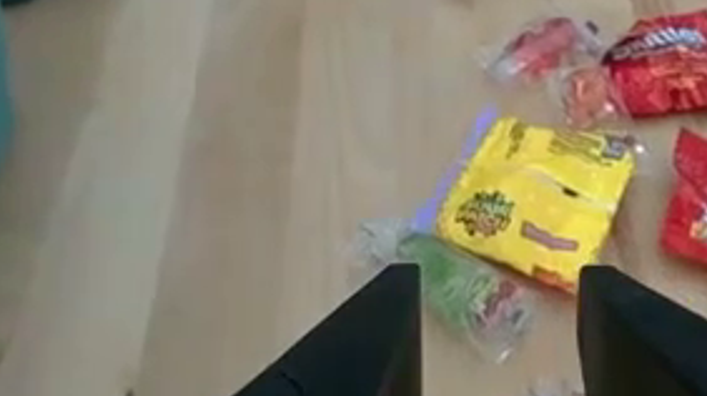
Does a 30mm opening suffice to grasp the yellow candy packet located at (522, 211) across its width? True or false?
Answer: false
